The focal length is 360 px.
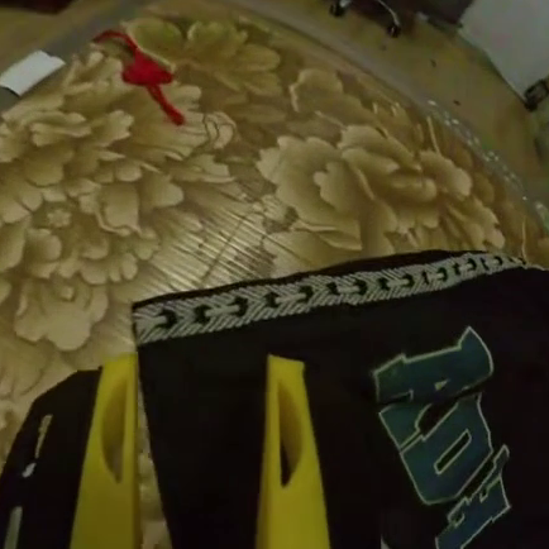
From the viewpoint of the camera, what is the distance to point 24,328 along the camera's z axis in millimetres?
239

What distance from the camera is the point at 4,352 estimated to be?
0.740ft

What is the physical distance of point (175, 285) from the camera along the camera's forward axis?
29.7 centimetres

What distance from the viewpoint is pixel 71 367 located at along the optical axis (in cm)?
23.9
